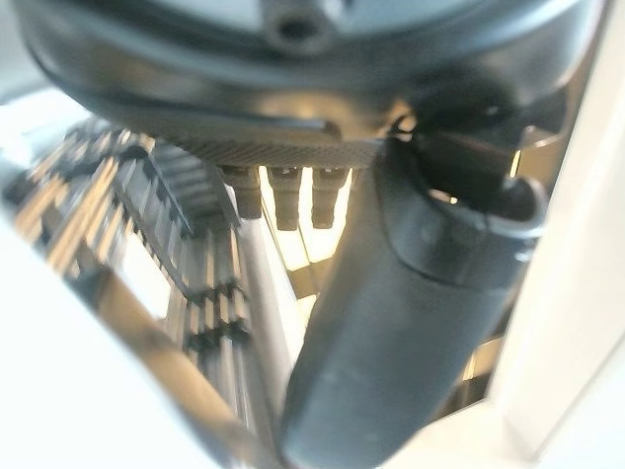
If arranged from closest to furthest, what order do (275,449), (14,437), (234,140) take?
(234,140) → (14,437) → (275,449)

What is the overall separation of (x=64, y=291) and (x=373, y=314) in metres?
0.15

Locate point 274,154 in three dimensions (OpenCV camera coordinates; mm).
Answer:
(-9, -20, 77)

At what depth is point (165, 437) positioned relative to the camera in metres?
0.12

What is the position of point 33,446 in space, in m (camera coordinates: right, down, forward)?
(-0.107, 0.081, 0.113)

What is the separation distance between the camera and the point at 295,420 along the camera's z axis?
91 millimetres

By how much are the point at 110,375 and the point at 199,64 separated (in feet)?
0.48

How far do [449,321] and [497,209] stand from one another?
0.03 metres

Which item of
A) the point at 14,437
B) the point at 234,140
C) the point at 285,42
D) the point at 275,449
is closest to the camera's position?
the point at 285,42

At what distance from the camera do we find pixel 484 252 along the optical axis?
0.177 ft

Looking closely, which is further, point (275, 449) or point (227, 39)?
point (275, 449)

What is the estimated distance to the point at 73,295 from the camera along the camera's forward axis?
14.1 centimetres

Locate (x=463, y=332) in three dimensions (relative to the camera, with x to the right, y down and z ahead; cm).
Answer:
(3.2, 2.1, 6.1)

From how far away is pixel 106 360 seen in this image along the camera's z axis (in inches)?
5.71

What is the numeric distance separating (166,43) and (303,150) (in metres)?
0.03

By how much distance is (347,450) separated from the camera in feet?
0.27

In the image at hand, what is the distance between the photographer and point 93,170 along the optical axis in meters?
0.29

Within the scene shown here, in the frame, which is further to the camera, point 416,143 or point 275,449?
point 275,449

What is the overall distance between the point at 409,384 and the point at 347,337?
0.02 m

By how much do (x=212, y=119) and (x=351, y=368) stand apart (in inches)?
2.68

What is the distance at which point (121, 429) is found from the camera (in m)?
0.13

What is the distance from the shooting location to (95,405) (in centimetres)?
12.5
